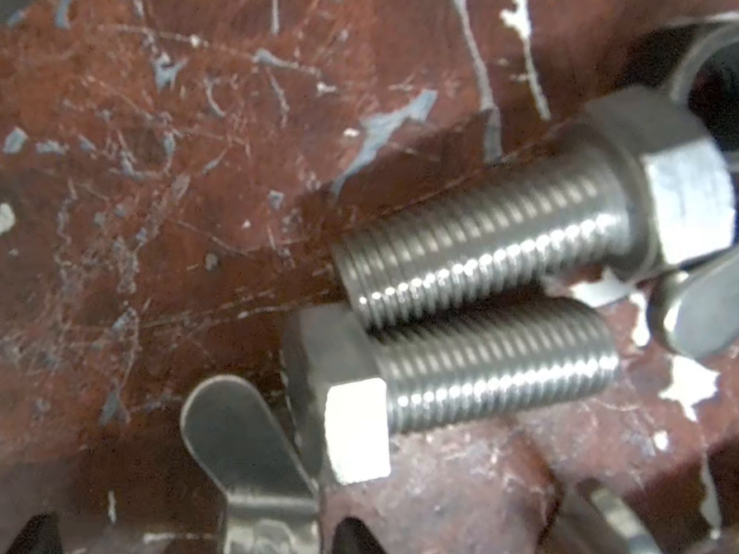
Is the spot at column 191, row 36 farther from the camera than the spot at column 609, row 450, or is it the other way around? the spot at column 609, row 450
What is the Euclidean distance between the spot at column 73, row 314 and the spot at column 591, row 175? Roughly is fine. 0.08 m
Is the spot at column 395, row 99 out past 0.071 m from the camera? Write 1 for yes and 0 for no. 1
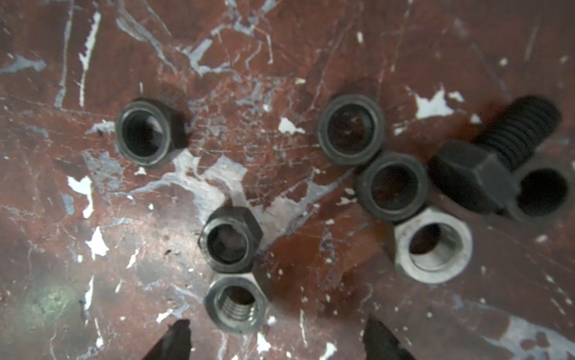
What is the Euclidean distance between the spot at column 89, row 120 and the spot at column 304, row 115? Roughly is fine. 0.08 m
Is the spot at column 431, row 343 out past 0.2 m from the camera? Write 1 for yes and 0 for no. 0
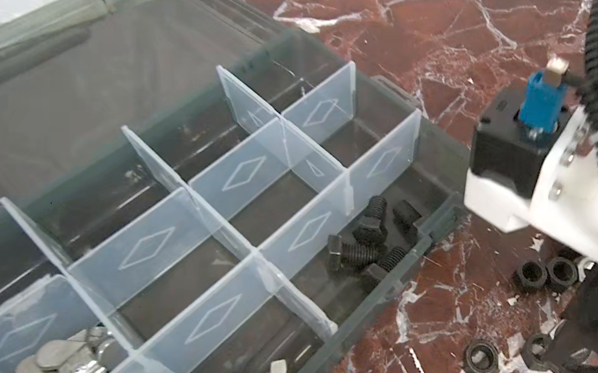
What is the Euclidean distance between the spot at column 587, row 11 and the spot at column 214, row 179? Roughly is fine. 0.42 m
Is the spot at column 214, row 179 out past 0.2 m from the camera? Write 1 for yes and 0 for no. 1
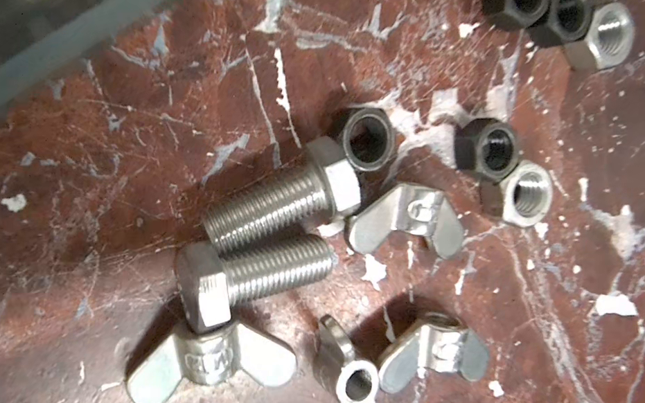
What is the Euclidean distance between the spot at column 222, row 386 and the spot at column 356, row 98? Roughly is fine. 0.11 m
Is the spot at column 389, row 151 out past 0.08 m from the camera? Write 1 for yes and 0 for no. 1
